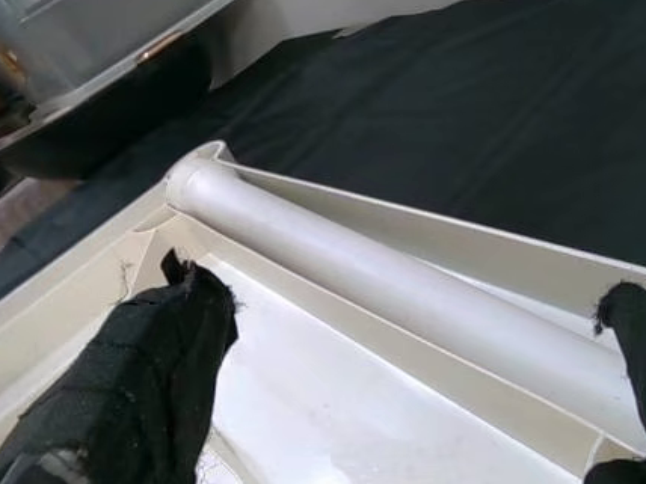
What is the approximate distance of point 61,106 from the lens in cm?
68.9

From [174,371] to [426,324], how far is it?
15.0 cm

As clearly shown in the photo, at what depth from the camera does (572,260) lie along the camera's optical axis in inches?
7.93

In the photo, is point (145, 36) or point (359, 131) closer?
point (359, 131)

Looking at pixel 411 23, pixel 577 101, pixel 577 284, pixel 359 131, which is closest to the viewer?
pixel 577 284

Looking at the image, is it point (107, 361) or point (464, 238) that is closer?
point (107, 361)

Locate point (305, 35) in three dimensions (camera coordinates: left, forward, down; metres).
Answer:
(0.020, 0.765, -0.256)

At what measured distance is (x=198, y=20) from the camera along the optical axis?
0.700 meters

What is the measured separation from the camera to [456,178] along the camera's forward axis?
329 millimetres

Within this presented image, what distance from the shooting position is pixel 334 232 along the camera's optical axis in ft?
0.923

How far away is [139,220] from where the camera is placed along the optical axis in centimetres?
42.5

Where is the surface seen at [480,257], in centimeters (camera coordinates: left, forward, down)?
(-6.3, 24.2, 0.6)

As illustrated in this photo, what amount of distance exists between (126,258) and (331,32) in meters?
0.423

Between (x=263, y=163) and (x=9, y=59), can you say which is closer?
(x=263, y=163)

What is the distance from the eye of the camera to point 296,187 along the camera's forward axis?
0.338 m

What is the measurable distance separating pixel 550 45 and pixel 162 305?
383mm

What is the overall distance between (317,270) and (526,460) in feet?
0.423

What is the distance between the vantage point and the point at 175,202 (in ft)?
1.318

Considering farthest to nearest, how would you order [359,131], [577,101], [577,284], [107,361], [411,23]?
[411,23] → [359,131] → [577,101] → [577,284] → [107,361]

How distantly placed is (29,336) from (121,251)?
0.073 metres

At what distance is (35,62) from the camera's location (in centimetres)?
68.9

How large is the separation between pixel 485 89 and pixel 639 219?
188mm

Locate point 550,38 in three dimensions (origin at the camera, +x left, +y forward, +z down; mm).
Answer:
(-156, 407, -140)
